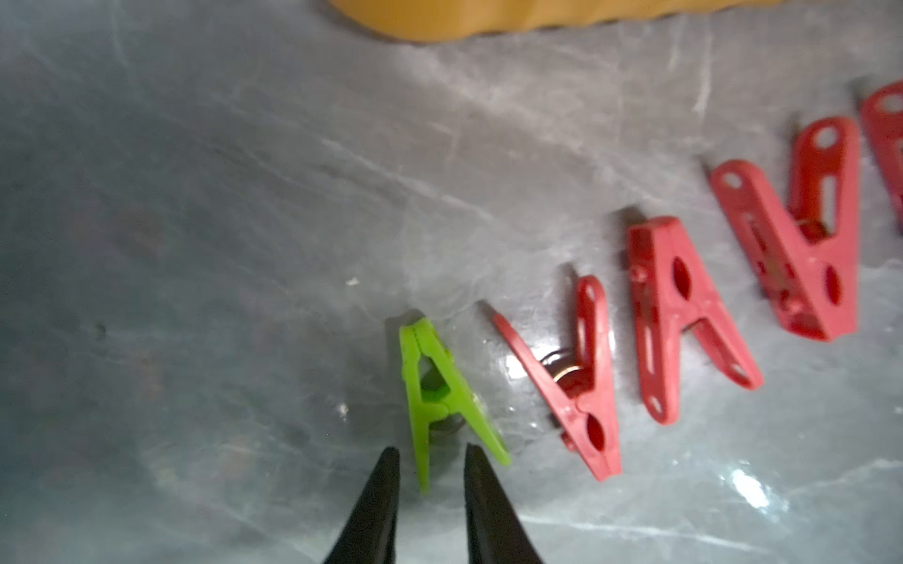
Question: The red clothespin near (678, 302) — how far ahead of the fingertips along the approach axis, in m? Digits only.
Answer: 0.01

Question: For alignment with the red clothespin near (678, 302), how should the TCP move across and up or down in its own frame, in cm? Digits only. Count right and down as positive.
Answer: 7, -5

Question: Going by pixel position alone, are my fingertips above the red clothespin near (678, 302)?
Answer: no

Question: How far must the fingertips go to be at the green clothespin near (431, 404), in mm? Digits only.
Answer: 18

